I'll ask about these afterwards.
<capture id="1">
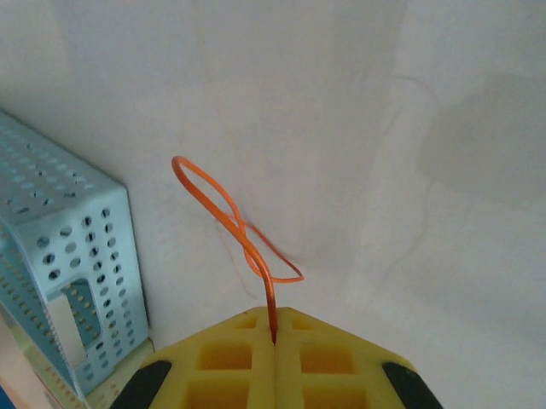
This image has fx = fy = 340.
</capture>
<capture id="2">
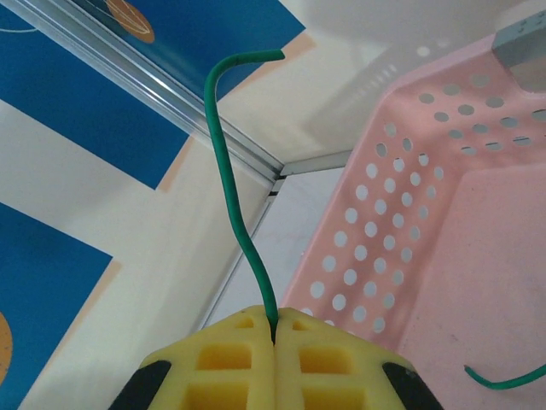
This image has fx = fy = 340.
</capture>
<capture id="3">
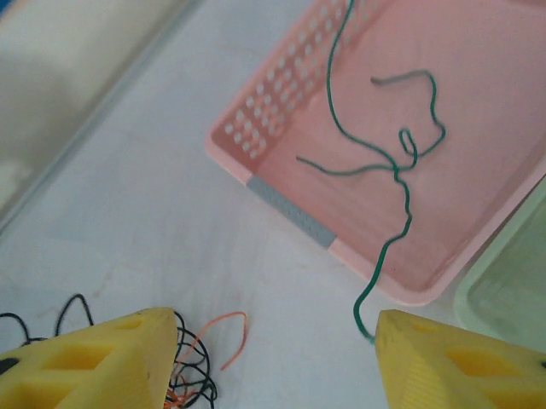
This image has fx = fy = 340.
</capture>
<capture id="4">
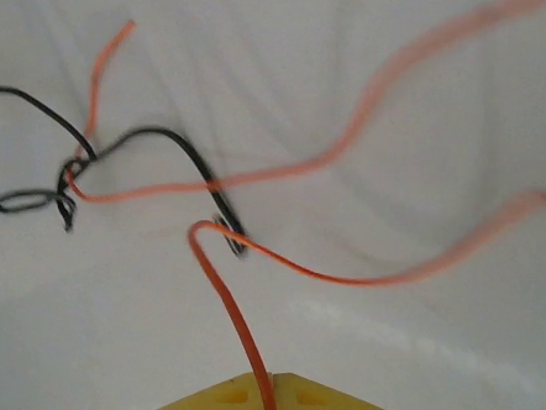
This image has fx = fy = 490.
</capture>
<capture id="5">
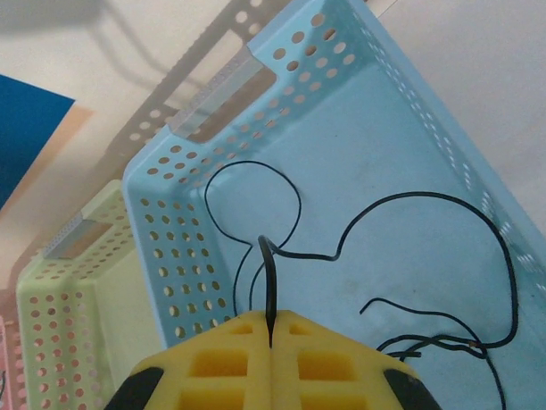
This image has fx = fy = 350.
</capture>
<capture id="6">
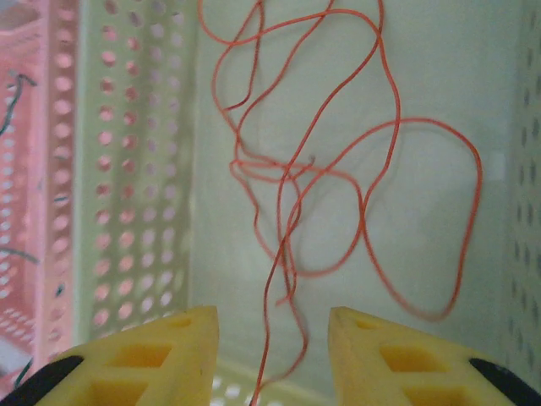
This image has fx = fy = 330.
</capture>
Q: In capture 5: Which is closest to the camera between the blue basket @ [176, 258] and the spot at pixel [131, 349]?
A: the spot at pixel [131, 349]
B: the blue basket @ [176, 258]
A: B: the blue basket @ [176, 258]
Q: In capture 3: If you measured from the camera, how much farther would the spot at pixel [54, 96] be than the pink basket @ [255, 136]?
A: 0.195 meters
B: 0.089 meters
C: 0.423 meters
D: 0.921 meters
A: A: 0.195 meters
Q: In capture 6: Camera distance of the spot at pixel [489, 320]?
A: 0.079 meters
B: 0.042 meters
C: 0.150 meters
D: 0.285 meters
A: C: 0.150 meters
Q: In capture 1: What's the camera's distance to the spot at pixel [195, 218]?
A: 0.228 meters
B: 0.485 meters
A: A: 0.228 meters
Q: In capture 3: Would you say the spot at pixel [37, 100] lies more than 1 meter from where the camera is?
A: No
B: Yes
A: A: No
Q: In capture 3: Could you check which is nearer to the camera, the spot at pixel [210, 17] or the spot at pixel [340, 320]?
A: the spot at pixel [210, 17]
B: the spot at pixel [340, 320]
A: B: the spot at pixel [340, 320]
